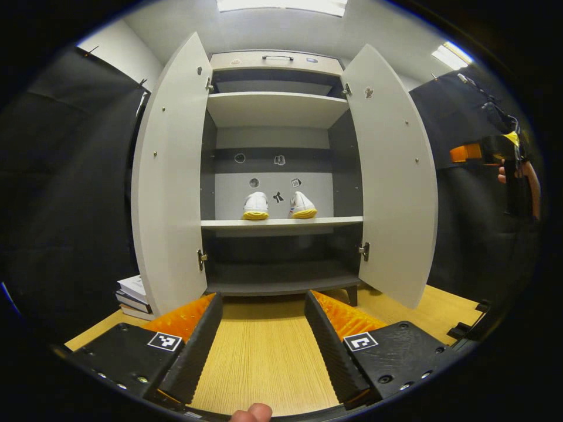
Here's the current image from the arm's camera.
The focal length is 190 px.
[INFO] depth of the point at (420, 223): 27.6 centimeters
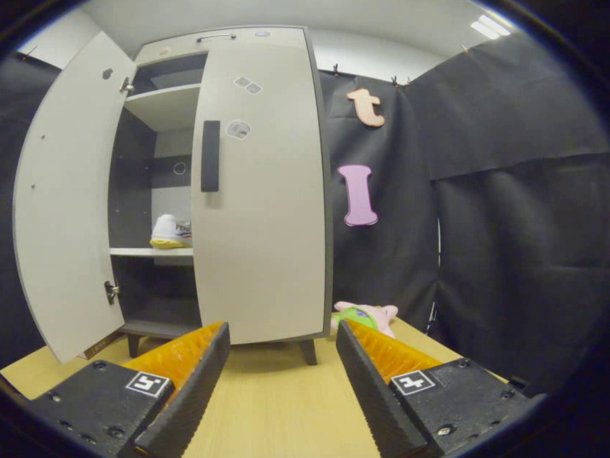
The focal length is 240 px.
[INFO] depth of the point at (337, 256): 98.6 centimeters
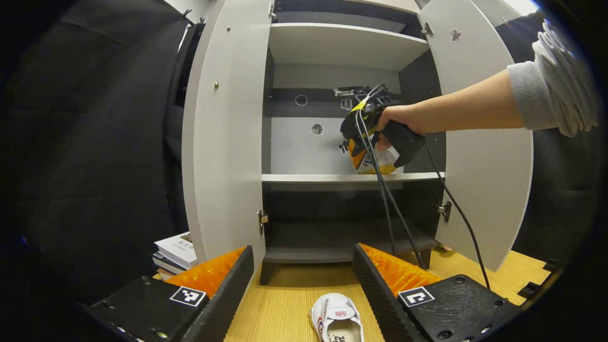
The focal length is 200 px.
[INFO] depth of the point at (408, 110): 26.6 centimeters
